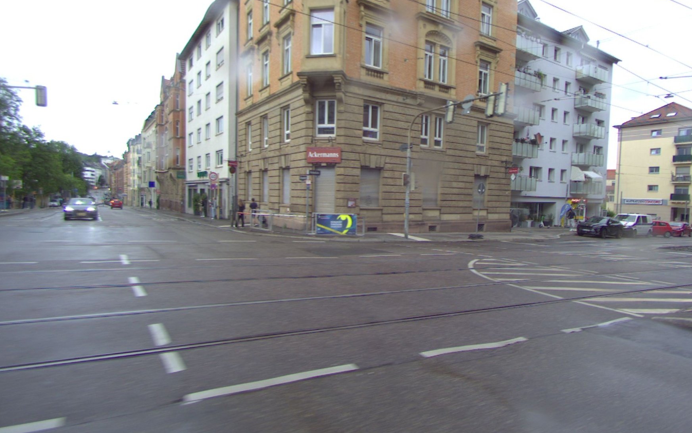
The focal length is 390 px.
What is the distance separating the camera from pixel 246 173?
28356mm

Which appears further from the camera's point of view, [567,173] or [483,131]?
[567,173]

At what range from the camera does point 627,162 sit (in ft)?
207

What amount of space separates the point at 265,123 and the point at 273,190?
13.6 feet

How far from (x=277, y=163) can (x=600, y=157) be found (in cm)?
3700

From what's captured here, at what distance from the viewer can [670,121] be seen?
191 feet

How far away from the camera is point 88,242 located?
1128 cm

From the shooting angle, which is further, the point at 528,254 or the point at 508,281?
the point at 528,254

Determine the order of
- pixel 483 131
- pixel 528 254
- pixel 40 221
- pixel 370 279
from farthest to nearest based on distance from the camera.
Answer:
1. pixel 483 131
2. pixel 40 221
3. pixel 528 254
4. pixel 370 279

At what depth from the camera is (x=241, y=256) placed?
9.72 metres

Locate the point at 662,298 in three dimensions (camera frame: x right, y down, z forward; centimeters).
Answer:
(549, 136, 671)

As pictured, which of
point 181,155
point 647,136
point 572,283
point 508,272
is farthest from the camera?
point 647,136

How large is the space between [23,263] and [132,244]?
12.5ft

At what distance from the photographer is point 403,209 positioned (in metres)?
19.1

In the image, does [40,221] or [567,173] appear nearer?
[40,221]

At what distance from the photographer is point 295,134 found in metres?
20.6

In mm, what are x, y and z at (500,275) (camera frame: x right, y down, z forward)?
(3318, 1223, 8355)

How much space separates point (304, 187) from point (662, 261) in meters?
14.9

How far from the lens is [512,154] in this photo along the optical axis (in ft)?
109

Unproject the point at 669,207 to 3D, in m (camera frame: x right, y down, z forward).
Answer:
(51.12, -1.40, 60.94)

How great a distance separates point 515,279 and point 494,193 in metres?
19.9

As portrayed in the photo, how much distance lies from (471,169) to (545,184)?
608 inches

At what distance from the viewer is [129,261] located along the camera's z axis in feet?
27.4
